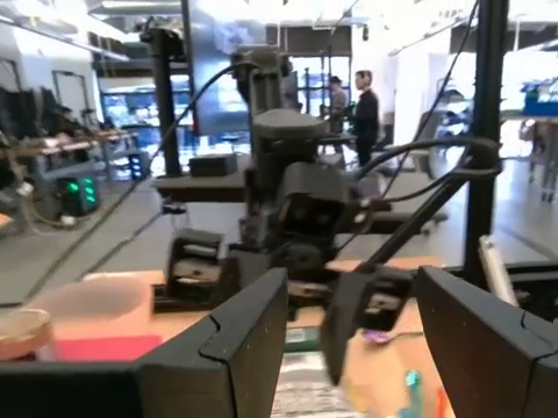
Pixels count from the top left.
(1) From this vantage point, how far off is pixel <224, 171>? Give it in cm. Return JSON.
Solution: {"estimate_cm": 106.7}
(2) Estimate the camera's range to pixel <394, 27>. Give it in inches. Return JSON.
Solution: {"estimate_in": 203.8}
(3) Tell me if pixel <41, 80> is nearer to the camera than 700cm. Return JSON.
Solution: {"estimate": true}
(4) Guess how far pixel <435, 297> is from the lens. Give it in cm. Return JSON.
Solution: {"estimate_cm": 8.9}
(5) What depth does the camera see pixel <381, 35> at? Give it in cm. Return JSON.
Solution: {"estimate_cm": 521.1}
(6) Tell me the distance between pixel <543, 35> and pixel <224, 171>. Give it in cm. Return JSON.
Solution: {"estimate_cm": 569.0}
